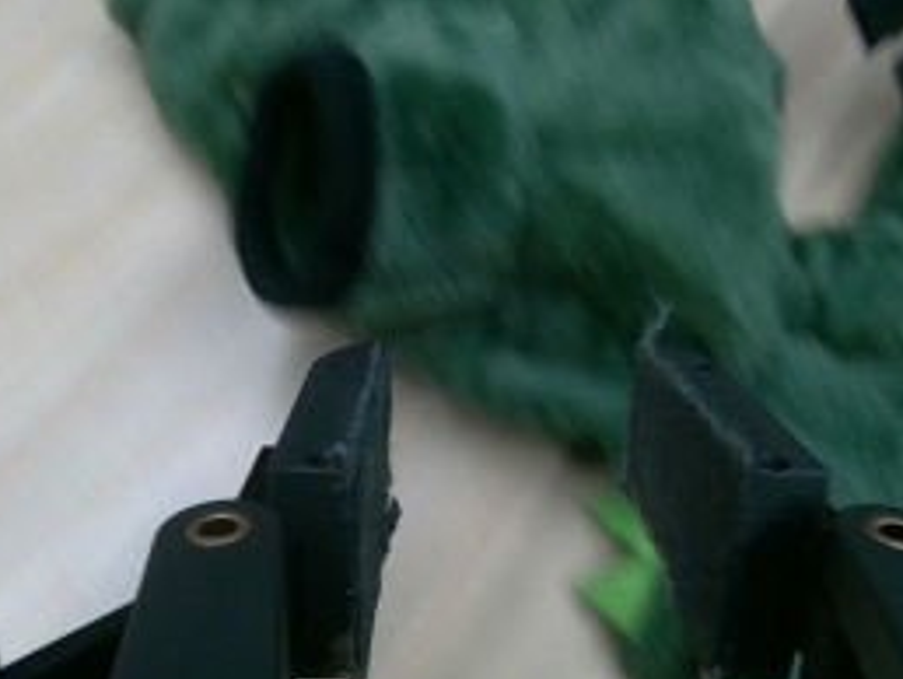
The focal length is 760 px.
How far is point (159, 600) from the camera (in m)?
0.06
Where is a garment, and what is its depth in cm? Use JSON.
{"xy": [614, 201], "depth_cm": 15.4}
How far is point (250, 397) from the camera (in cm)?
18.0
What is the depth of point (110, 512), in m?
0.17
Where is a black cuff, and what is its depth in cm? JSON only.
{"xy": [306, 176], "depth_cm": 16.8}
